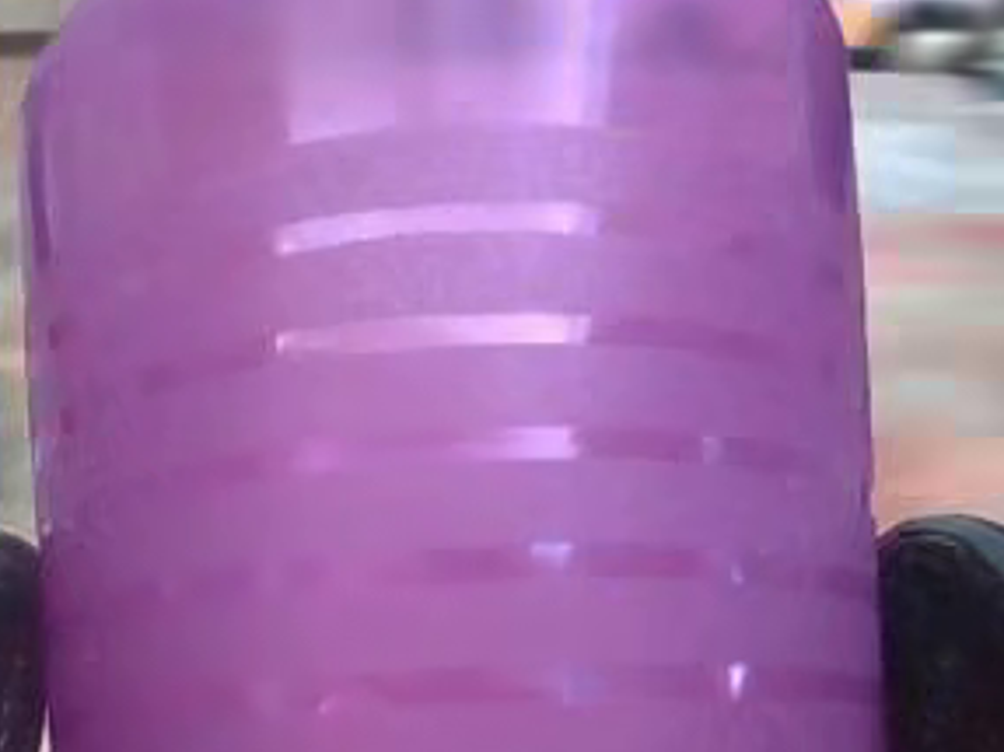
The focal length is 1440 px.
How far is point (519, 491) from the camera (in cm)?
8.1
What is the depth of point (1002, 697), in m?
0.081
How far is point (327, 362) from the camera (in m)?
0.084
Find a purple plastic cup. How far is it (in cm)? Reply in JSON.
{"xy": [453, 369], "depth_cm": 8.3}
